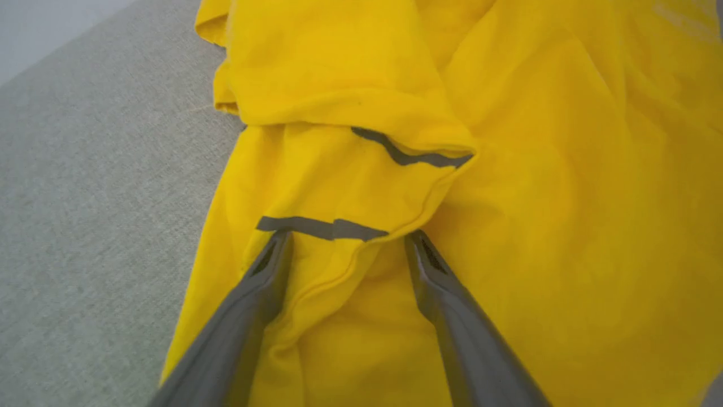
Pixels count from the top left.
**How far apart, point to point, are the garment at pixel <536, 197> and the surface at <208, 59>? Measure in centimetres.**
I get 18.7 centimetres.

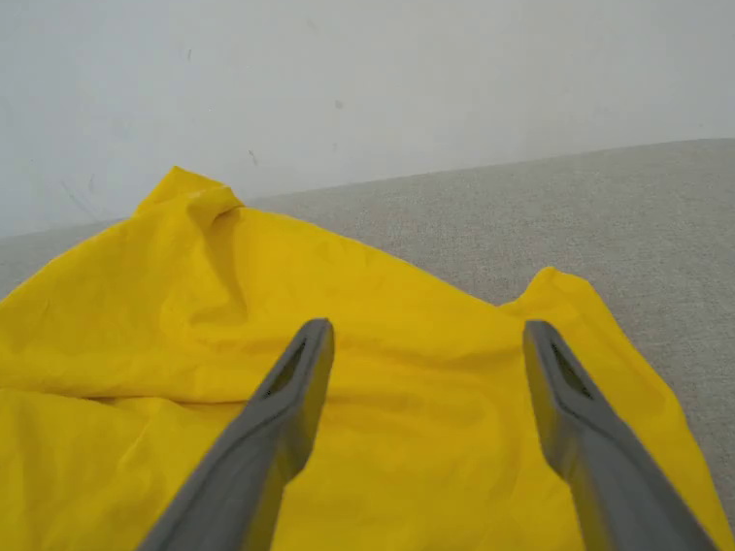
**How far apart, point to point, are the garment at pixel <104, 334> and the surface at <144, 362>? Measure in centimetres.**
I get 3.3 centimetres.

